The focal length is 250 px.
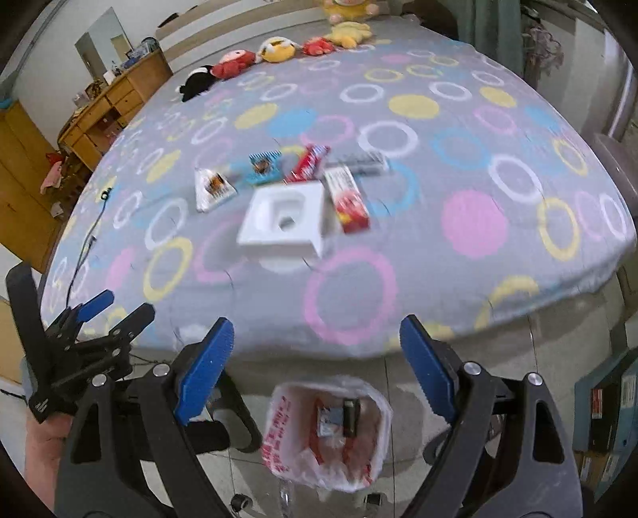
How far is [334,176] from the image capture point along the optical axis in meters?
0.31

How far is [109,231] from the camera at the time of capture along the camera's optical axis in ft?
1.45

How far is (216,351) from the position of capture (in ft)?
0.31

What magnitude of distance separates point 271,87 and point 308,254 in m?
0.58

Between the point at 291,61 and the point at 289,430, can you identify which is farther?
the point at 291,61

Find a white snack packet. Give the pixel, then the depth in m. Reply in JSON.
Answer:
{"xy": [213, 187], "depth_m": 0.369}

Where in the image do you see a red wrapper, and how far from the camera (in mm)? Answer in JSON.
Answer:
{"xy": [307, 162], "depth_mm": 334}

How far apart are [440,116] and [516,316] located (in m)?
0.37

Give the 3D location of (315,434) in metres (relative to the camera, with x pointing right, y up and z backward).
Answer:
(-0.010, -0.467, -0.519)

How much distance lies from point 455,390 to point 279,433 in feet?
1.66

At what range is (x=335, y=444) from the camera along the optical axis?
1.655 feet

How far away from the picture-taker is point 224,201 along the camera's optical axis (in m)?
0.37

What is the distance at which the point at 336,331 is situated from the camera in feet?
0.81

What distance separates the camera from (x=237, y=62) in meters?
0.72

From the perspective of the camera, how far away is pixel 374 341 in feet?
0.79

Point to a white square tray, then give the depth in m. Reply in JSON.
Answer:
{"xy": [285, 219], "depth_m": 0.318}

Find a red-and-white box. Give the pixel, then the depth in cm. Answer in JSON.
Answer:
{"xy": [347, 199], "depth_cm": 28.4}

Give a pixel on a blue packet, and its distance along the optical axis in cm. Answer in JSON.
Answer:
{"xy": [262, 164], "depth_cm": 35.4}

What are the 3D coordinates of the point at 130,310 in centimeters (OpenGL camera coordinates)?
(-31.2, -8.9, -31.1)

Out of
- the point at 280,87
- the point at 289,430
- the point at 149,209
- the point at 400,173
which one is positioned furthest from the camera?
the point at 280,87

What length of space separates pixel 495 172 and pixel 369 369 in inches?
22.02

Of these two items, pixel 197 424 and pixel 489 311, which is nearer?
pixel 489 311

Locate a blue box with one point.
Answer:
(583, 413)
